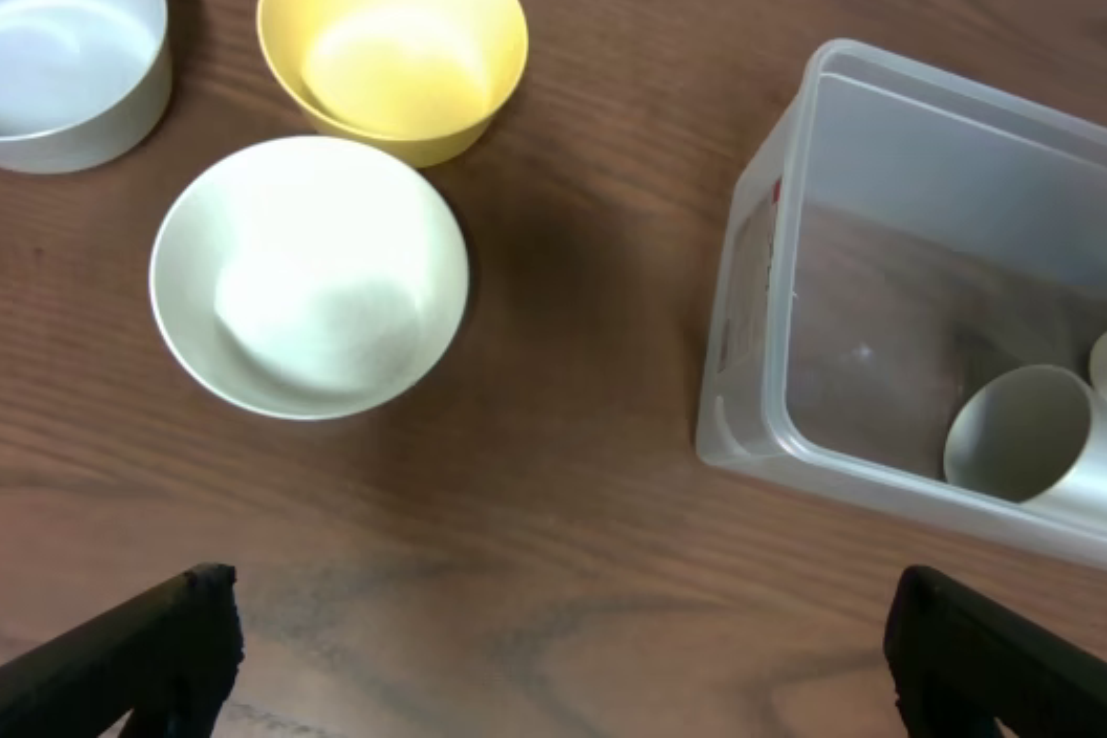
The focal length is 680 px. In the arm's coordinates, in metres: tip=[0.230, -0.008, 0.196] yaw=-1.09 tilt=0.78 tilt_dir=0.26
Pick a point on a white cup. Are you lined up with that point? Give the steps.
White cup: pixel (1053, 449)
Where the gripper would land, going straight down: (444, 580)
Error right in the picture ~ 0.284 m
Error up in the picture ~ 0.060 m
Picture right, in the arm's axes = (cos(yaw), sin(yaw)) = (cos(-1.09), sin(-1.09)) = (0.462, -0.887)
Picture up, in the arm's axes = (-sin(yaw), cos(yaw)) = (0.887, 0.462)
Move = error right * picture right + error up * picture up = 0.284 * (0.462, -0.887) + 0.060 * (0.887, 0.462) = (0.184, -0.224) m
New position = tip + move = (0.230, -0.008) + (0.184, -0.224) = (0.414, -0.232) m
Length of the move = sqrt(0.184**2 + (-0.224)**2) = 0.290 m
Lined up (within 0.02 m)? 0.290 >= 0.02, so no
